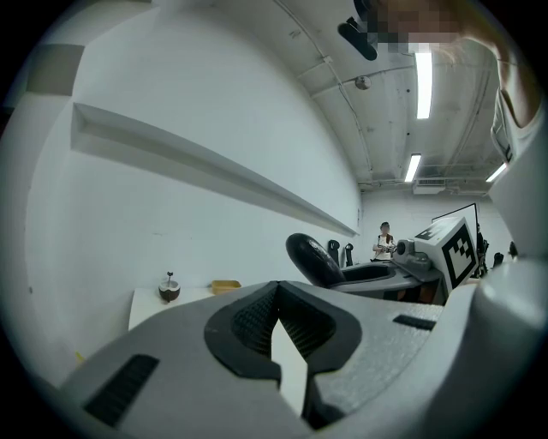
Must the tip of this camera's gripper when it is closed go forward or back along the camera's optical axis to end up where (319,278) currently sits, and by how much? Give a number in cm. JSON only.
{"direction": "forward", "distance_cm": 3.4}

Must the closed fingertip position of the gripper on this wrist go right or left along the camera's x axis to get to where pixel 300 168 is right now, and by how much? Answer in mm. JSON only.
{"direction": "right", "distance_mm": 227}

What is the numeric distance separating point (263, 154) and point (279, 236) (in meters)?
0.703

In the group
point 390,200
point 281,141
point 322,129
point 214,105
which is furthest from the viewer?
point 390,200

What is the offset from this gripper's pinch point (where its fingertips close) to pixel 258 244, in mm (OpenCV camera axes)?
(-144, 159, 881)

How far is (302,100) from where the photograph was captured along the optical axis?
4.312ft

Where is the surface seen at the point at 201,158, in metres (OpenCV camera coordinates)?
(-0.420, -0.338, 0.642)

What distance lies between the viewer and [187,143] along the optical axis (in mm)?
511

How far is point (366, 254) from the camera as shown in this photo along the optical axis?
412.9 centimetres

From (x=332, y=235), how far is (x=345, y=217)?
0.572 metres

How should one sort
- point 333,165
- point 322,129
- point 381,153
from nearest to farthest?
1. point 322,129
2. point 333,165
3. point 381,153

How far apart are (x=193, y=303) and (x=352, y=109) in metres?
2.575

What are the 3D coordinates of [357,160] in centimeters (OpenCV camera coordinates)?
(214.7, -149.1, 291.7)

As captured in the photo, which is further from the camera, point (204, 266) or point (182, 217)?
point (204, 266)

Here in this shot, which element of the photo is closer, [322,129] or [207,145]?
[207,145]

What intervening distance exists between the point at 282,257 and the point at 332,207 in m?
1.143

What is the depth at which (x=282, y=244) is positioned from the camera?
3.977ft

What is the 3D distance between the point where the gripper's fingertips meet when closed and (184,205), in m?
0.720

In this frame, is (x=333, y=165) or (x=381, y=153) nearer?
(x=333, y=165)

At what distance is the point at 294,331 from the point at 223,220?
78.9 cm

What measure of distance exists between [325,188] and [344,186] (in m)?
1.156

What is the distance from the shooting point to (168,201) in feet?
1.809

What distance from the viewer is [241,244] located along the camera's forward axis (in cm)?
88.6

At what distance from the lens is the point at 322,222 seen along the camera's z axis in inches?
74.19

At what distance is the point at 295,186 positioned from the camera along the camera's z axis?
1126 mm

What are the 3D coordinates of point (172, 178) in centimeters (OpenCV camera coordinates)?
(-54.0, -20.3, 56.0)

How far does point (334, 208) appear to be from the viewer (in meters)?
1.921
